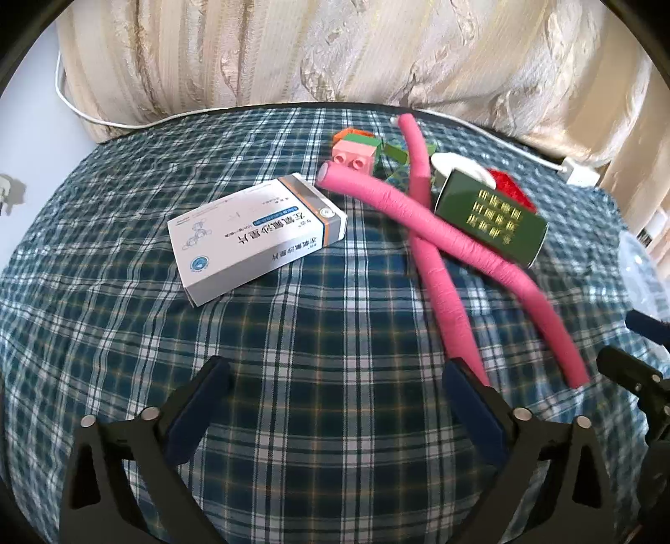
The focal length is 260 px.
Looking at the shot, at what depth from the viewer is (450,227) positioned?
0.434 feet

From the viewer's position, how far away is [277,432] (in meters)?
0.098

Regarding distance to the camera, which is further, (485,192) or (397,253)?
(397,253)

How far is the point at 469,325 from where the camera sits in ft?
0.391

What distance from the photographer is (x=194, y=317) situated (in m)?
0.124

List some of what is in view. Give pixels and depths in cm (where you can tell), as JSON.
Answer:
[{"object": "pink toy brick", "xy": [354, 155], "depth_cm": 18.2}, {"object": "white adapter", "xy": [582, 174]}, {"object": "white medicine box", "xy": [256, 234], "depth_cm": 13.5}, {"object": "white bowl", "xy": [457, 165]}, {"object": "cream curtain", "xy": [335, 50]}, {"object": "blue plaid cloth", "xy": [293, 335], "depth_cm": 12.4}]

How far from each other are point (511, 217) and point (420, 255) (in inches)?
2.32

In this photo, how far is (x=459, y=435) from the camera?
9.7cm

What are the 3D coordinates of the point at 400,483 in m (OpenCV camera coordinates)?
(0.029, 0.088, 0.085)

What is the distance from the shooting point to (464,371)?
0.290 feet

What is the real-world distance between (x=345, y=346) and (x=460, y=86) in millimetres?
430

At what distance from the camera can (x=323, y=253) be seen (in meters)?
0.157

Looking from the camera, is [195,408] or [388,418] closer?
[195,408]

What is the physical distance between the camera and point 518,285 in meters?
0.127

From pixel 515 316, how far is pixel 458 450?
93mm

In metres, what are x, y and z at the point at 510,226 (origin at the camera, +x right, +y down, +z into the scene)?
(0.096, -0.031, 0.115)

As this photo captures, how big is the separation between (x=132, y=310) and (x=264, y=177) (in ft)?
0.500

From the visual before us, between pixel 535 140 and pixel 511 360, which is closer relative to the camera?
pixel 511 360
